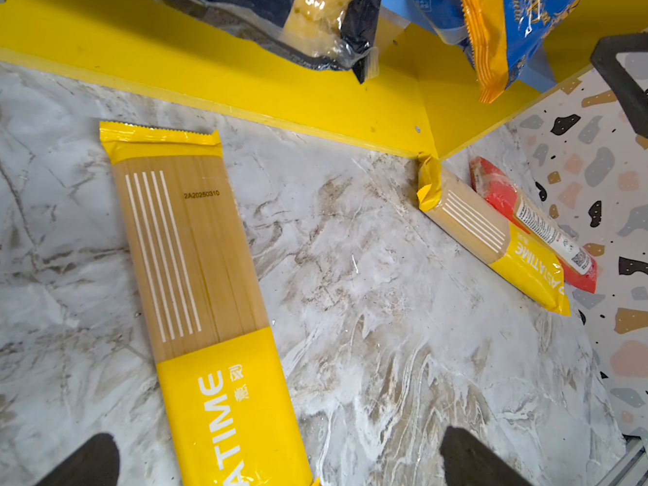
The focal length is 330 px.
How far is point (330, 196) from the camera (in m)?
0.336
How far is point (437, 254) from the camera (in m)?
0.403
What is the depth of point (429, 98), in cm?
44.8
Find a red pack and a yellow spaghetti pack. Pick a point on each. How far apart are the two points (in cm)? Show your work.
Red pack: at (493, 186), depth ≈ 45.5 cm
Yellow spaghetti pack: at (526, 263), depth ≈ 44.4 cm
Offset in the image plane ≈ 10.7 cm
Depth offset = 45.5 - 44.4 = 1.1 cm
Distance = sqrt(offset in the image plane^2 + depth offset^2) = sqrt(10.7^2 + 1.1^2) = 10.8 cm
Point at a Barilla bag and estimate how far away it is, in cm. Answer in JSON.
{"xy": [302, 5], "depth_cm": 15.0}
